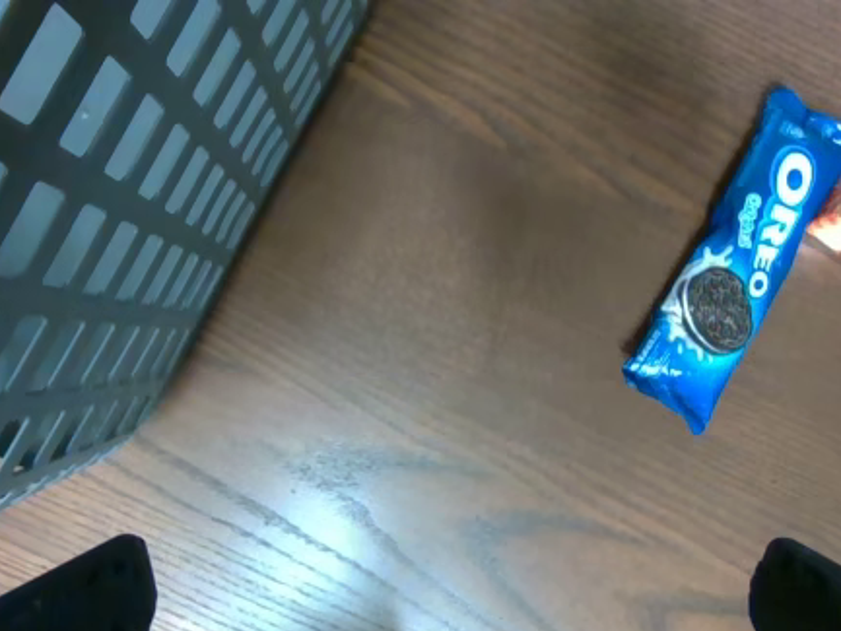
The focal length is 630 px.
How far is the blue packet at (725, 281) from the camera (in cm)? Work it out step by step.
Real size ≈ 18.9 cm
Endpoints: (660, 398), (820, 114)
Size in pixels = √((820 - 660)² + (398 - 114)²) = 326 px
Distance = focal length × real size / size in pixels = 630 × 18.9 / 326 = 36.5 cm
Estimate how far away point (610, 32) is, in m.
0.379
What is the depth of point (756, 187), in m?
0.348
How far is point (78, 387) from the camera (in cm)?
24.1
